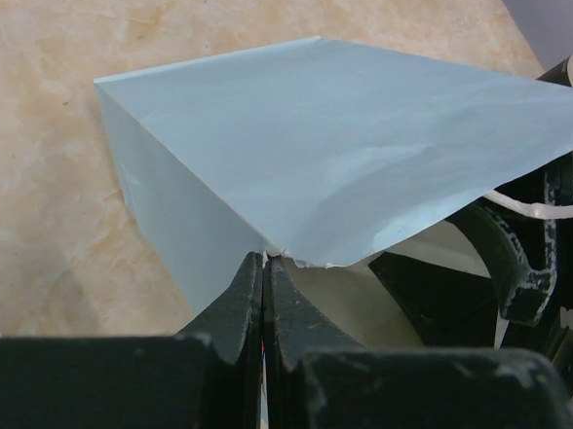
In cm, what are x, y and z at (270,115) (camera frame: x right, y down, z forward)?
(-0.9, -5.5, 23.3)

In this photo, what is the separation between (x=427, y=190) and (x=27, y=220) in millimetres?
307

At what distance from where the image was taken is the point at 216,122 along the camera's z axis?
9.00 inches

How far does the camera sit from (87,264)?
335mm

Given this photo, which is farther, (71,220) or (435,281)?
(71,220)

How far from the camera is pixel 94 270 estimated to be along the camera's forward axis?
336mm

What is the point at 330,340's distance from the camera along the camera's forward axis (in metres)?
0.034

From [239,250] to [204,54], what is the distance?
1.044ft

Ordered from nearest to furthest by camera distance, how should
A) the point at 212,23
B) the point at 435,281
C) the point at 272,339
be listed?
the point at 272,339 → the point at 435,281 → the point at 212,23

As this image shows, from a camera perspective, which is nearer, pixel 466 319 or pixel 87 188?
pixel 466 319

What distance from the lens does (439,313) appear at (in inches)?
9.21

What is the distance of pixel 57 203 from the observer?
336mm

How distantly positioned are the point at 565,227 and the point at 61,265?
332mm

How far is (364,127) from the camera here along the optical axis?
21.2 cm

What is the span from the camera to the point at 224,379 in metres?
0.043

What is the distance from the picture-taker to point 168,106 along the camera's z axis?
0.829ft

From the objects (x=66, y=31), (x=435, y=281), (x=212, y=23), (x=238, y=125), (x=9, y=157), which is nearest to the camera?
(x=238, y=125)

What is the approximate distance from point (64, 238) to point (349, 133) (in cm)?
25.2

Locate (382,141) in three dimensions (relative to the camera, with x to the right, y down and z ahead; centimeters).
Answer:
(4.4, -3.4, 19.9)

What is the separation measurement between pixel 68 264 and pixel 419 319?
0.873ft

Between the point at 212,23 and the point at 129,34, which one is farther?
the point at 212,23

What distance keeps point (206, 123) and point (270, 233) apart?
107mm

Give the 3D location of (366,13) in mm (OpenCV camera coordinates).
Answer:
(101, -256, 535)
